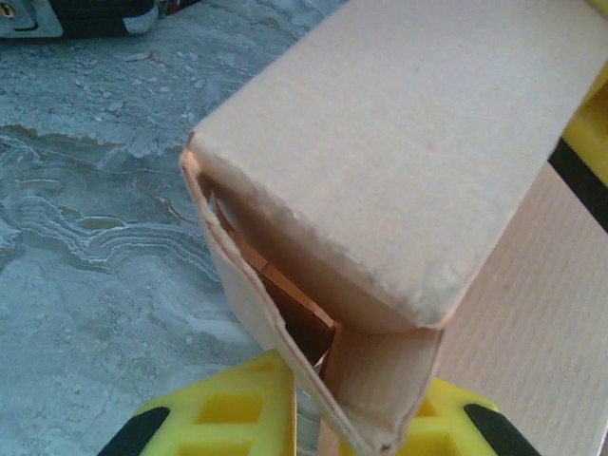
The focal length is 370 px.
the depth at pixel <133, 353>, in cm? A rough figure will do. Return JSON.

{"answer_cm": 13}

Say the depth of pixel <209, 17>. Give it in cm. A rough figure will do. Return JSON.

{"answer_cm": 19}

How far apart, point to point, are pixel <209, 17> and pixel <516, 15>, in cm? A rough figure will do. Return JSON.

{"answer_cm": 17}

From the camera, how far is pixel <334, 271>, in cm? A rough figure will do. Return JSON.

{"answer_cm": 5}

